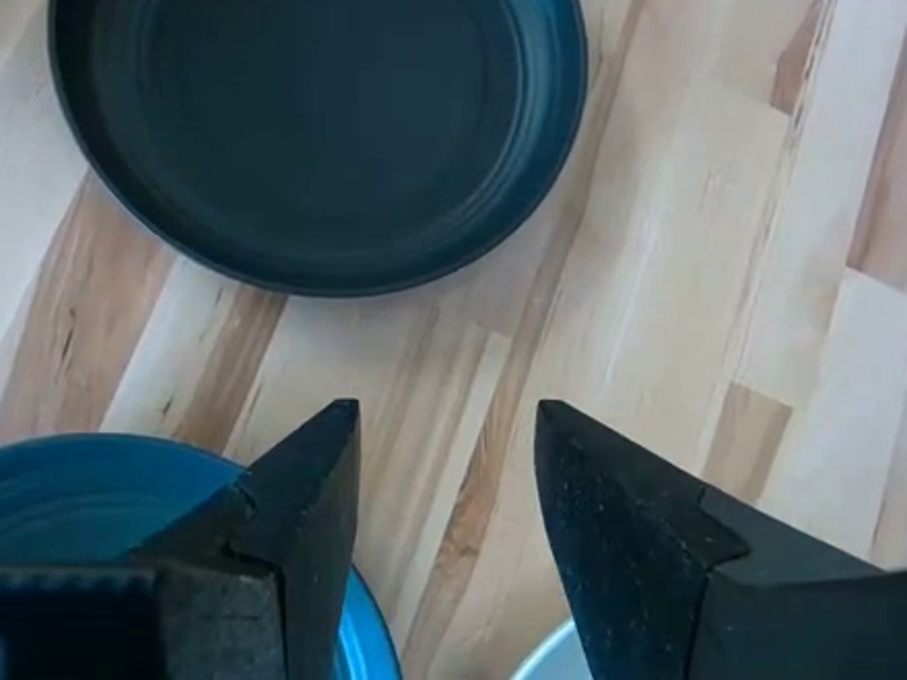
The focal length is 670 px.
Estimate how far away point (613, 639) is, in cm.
7.8
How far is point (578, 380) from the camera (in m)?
0.270
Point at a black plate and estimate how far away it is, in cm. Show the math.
Pixel: (320, 85)
Edges: (69, 116), (578, 116)
Apparent size = 578 − 69 = 509 px
Physical size ≈ 18.6 cm
Distance = focal length × physical size / apparent size = 670 × 18.6 / 509 = 24.5 cm
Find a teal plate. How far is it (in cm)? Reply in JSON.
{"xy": [58, 497], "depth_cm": 21.9}
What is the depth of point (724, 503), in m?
0.071
